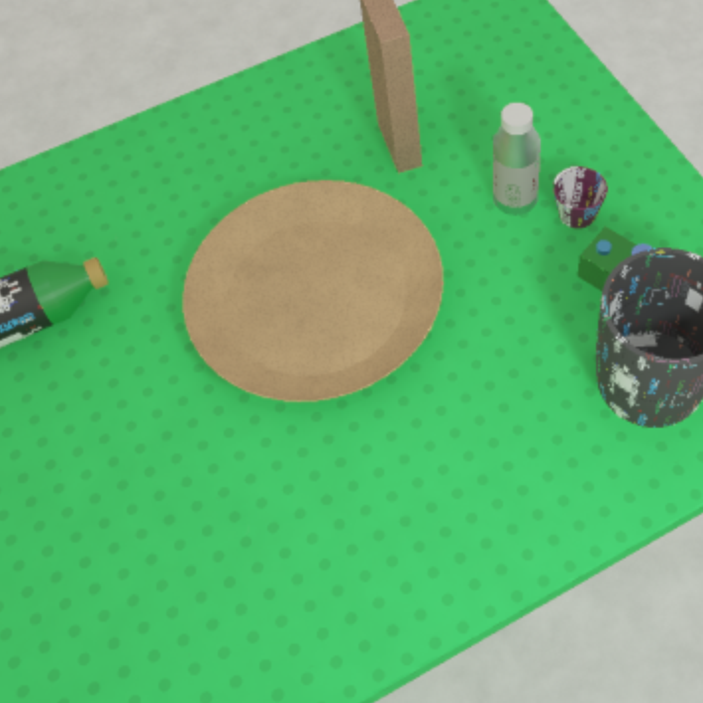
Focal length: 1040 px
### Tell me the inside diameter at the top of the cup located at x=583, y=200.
5.1 cm

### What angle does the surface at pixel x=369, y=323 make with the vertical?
90 deg

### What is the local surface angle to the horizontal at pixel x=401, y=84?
90 deg

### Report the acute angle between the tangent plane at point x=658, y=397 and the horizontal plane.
88 deg

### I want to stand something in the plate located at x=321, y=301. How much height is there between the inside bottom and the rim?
2.1 cm

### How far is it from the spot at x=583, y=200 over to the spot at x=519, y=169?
10.1 cm

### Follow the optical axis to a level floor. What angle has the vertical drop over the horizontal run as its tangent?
60 deg

